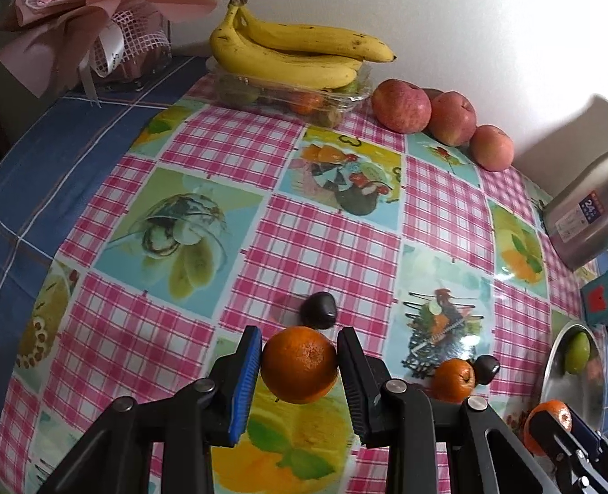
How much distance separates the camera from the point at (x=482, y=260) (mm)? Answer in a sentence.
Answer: Along the camera's viewing axis, the point at (x=482, y=260) is 254 mm out.
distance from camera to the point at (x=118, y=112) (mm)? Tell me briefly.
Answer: The depth of the point at (x=118, y=112) is 273 mm.
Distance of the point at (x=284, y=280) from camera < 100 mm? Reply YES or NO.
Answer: NO
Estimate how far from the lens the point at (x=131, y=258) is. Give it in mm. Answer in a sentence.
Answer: The estimated depth of the point at (x=131, y=258) from the camera is 192 mm.
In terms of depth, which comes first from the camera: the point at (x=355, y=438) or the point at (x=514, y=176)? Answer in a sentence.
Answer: Measured from the camera, the closer of the point at (x=355, y=438) and the point at (x=514, y=176) is the point at (x=355, y=438).
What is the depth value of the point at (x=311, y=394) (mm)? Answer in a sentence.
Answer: From the lens, the point at (x=311, y=394) is about 102 mm away.
